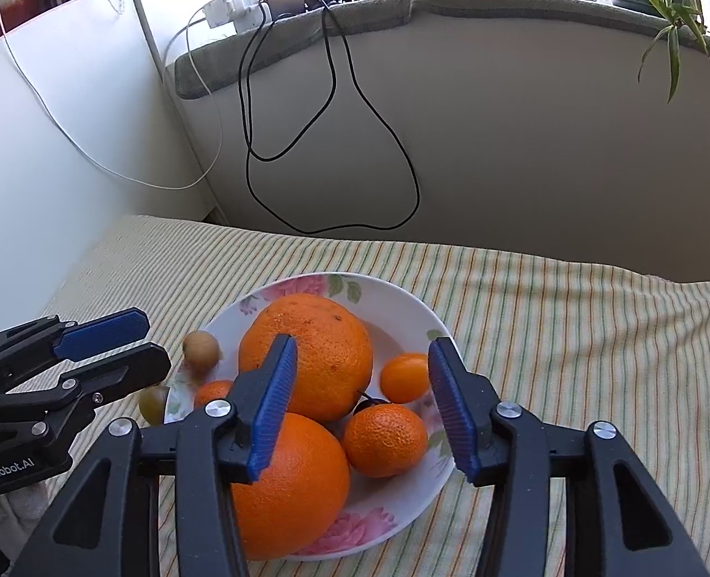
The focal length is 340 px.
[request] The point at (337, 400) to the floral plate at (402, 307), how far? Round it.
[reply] About 7 cm.
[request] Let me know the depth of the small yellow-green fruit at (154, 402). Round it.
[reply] About 19 cm.
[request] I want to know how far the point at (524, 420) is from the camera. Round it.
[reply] About 7 cm.
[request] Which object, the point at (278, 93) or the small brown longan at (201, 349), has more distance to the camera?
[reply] The point at (278, 93).
